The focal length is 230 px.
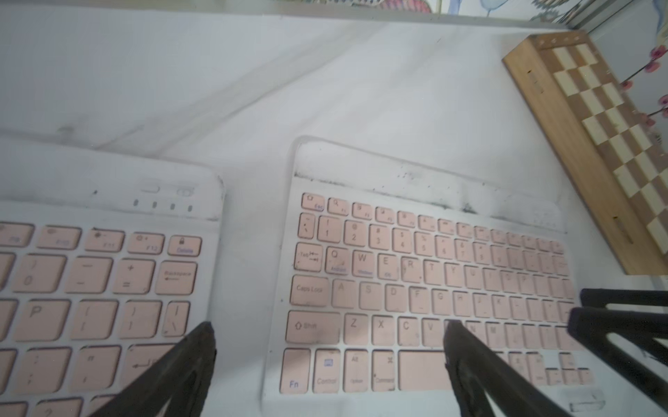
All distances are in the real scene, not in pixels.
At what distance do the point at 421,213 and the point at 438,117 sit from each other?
0.293 feet

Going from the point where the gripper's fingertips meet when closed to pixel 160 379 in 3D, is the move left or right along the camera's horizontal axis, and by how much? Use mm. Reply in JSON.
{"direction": "left", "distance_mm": 49}

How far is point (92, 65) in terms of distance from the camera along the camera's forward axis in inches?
5.10

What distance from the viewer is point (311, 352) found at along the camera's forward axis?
0.119 meters

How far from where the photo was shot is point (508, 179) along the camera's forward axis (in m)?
0.210

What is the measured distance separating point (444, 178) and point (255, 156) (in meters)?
0.142

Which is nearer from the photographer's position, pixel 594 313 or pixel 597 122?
pixel 594 313

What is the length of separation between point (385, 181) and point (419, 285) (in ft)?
0.224

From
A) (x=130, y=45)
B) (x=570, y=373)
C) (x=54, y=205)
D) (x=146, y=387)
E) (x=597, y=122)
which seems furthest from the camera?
(x=597, y=122)

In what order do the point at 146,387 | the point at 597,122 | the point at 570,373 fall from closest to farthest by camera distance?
the point at 146,387 < the point at 570,373 < the point at 597,122

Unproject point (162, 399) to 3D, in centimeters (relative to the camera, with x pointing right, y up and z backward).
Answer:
(-4.8, -5.3, -6.7)

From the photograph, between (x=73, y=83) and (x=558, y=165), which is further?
(x=558, y=165)

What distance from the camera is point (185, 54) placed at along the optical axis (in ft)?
0.486

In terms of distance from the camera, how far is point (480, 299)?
0.161 meters

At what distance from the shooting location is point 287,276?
4.97 inches

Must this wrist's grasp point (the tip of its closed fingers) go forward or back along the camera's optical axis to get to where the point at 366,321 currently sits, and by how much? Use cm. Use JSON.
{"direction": "forward", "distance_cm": 3.7}

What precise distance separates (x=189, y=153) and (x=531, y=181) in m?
0.283

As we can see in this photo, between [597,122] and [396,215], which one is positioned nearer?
[396,215]

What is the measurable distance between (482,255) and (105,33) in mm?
279

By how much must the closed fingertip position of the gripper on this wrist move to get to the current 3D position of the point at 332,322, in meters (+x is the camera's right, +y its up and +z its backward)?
(0.001, -0.009, -0.031)

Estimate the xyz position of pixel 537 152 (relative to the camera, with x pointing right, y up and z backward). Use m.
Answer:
(0.208, 0.049, -0.235)

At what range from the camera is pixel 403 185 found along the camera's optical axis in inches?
6.71

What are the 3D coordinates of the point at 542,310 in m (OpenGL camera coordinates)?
(0.161, -0.077, -0.178)

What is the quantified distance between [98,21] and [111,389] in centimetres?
18.4

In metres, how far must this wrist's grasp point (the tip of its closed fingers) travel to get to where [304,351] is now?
0.033

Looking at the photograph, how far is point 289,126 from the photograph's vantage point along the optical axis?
156 millimetres

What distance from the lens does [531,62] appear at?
242 mm
